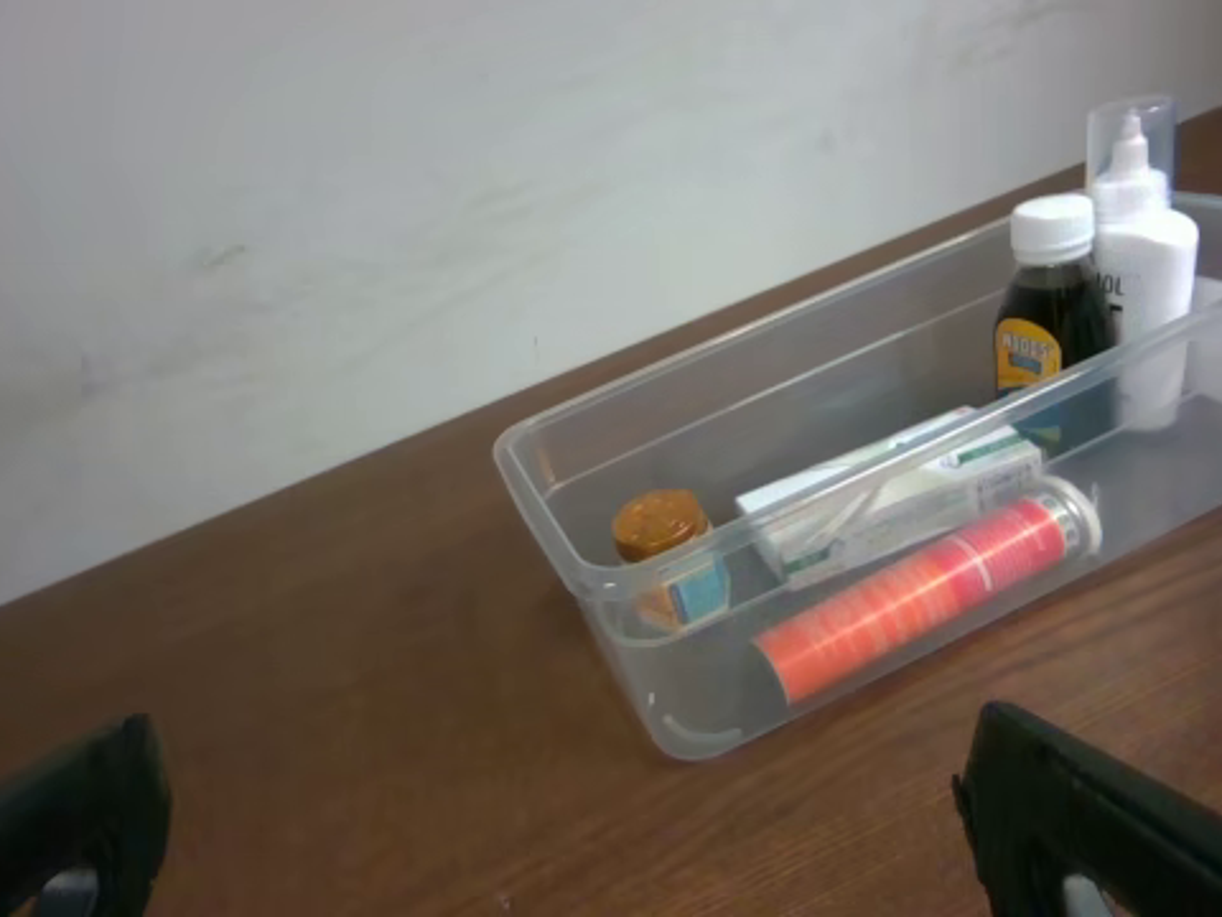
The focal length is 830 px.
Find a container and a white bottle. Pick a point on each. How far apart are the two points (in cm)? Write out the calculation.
Container: at (805, 385), depth ≈ 38.9 cm
White bottle: at (1144, 253), depth ≈ 34.2 cm
Difference in the image plane ≈ 13.9 cm
Depth difference = 38.9 − 34.2 = 4.7 cm
Straight-line distance = √(difference in the image plane² + depth difference²) = √(13.9² + 4.7²) = 14.7 cm
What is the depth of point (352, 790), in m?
0.34
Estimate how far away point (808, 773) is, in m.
0.29
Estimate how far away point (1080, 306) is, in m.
0.35
